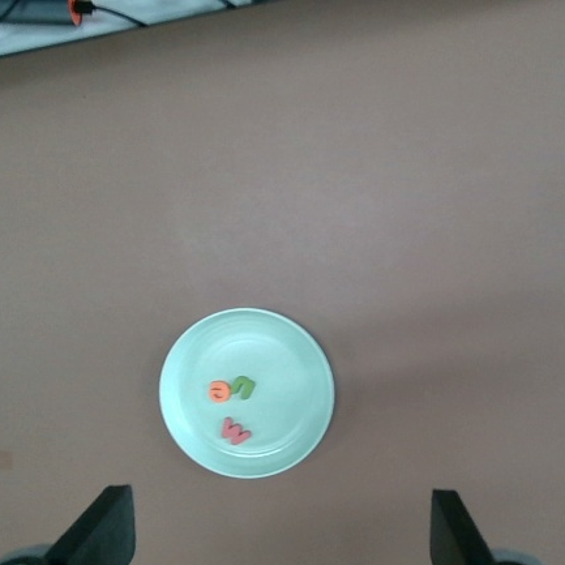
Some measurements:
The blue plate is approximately 8 in in width.
